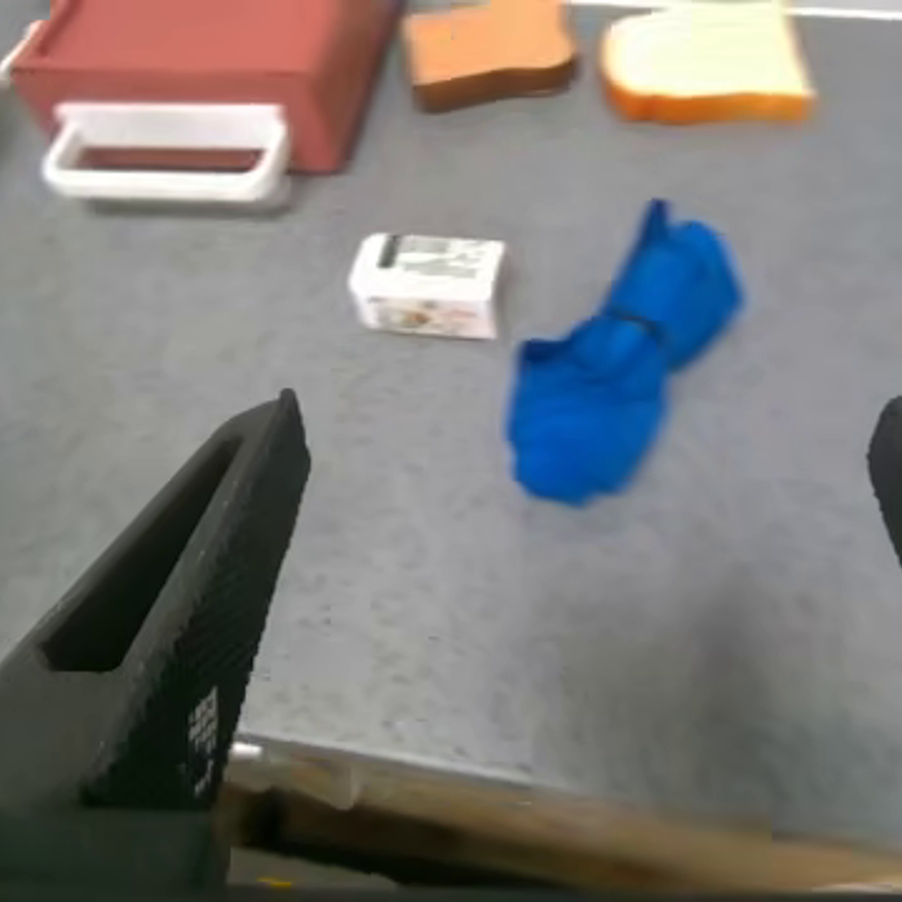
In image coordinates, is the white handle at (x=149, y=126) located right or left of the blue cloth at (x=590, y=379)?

left

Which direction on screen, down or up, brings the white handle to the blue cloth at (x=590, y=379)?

down

